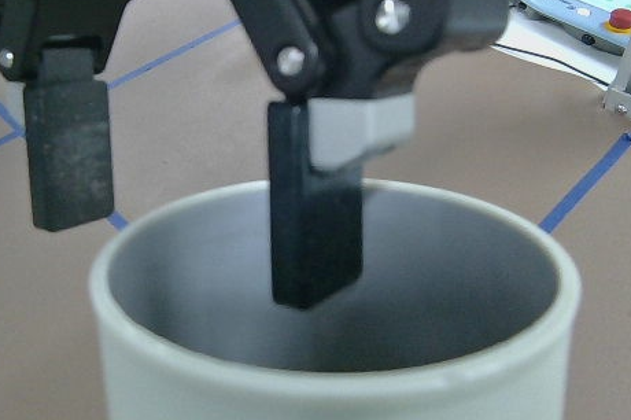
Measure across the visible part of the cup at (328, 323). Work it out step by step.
Physical size ≈ 8.8 cm
Edges: (98, 323), (574, 323)
Size in the image = 574 - 98 = 476 px
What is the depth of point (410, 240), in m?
0.159
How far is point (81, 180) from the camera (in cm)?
18.9
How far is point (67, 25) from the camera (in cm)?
17.7
